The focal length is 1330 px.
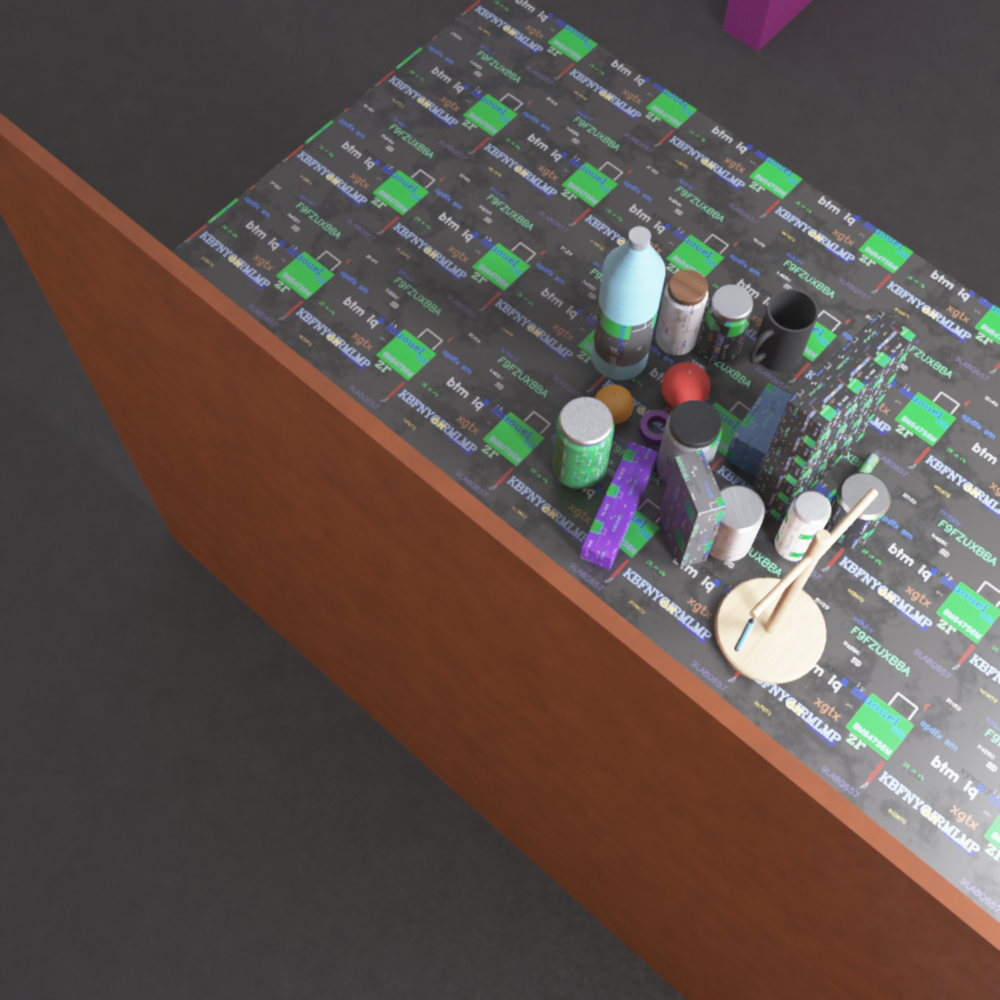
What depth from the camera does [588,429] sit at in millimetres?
1864

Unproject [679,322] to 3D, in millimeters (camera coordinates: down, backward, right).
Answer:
(-268, -2001, 271)

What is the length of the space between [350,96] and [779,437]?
1971 millimetres

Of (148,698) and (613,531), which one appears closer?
(613,531)

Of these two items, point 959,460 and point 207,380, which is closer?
point 207,380

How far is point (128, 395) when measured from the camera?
2097 mm

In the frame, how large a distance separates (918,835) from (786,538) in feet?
1.44

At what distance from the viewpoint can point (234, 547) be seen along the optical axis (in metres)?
2.39

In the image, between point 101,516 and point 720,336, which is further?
point 101,516

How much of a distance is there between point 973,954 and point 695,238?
1.29 metres

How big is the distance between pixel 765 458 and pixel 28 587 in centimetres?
165.6

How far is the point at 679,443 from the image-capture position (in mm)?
1873

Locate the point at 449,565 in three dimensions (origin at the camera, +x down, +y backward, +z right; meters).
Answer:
(0.075, -1.515, -0.058)

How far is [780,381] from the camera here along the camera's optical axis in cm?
207.1

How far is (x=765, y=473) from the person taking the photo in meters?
1.89

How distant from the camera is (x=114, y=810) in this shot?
8.459 ft

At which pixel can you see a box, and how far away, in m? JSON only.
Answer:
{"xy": [691, 508], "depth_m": 1.789}

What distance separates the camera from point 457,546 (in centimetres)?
144.2

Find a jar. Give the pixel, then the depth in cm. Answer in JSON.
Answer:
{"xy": [726, 323], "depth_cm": 198.6}
